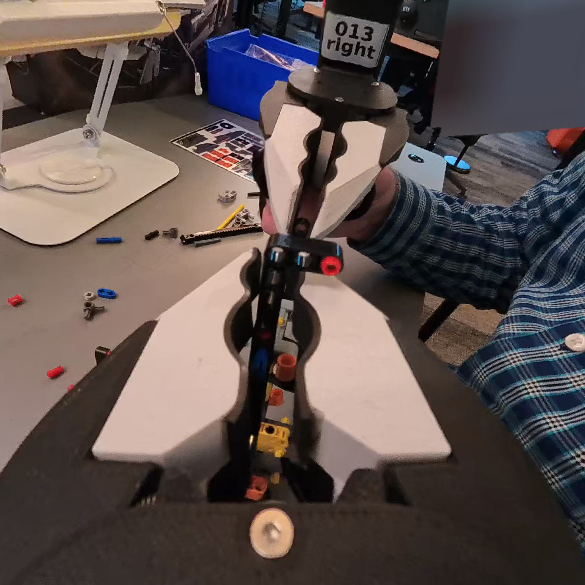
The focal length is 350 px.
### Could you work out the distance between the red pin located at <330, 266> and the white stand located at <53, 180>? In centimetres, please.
40.8

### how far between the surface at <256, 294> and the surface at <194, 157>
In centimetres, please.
46.2

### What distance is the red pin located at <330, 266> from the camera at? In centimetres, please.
11.0

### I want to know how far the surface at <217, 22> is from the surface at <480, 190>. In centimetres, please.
251.7

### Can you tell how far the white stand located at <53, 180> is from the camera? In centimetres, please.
38.2

